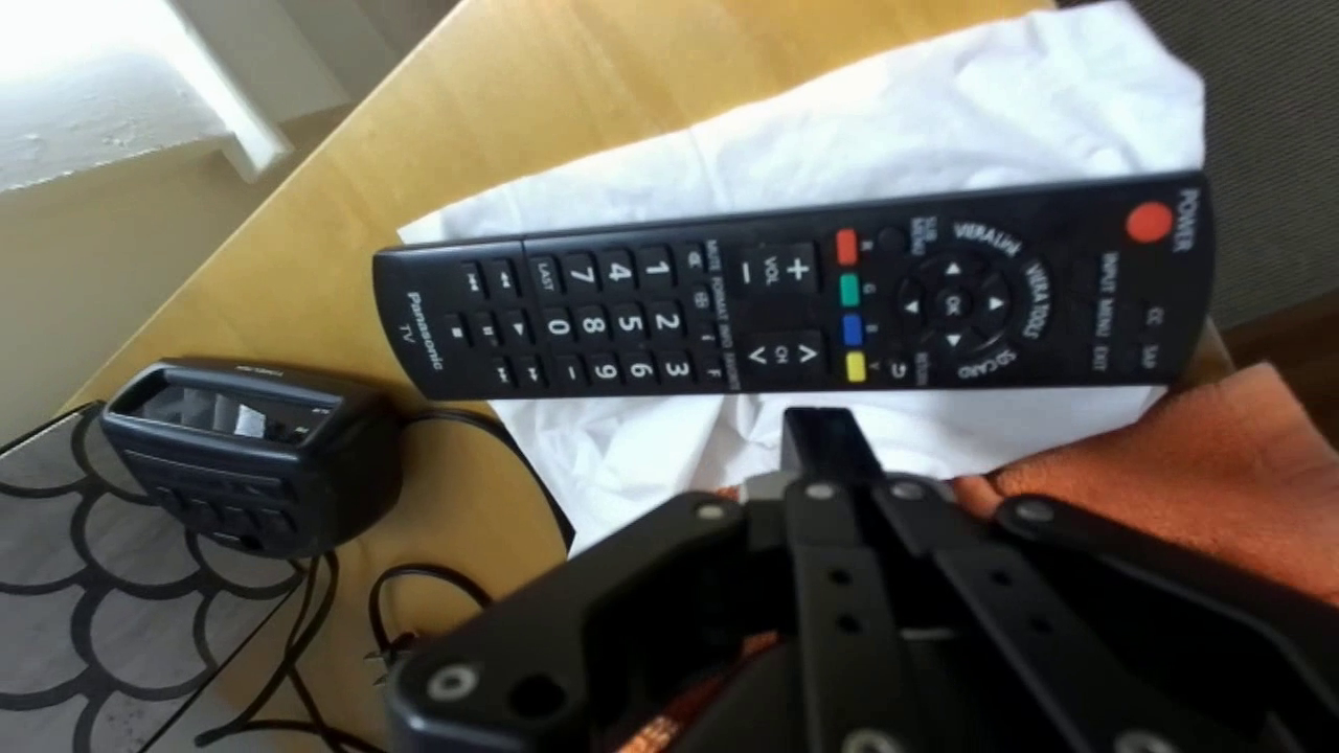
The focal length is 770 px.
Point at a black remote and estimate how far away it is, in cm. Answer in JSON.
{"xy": [773, 307], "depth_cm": 19.7}
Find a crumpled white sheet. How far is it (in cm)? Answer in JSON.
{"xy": [649, 168], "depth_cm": 20.6}
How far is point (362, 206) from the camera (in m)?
0.241
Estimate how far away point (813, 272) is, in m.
0.189
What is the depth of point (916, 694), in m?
0.076
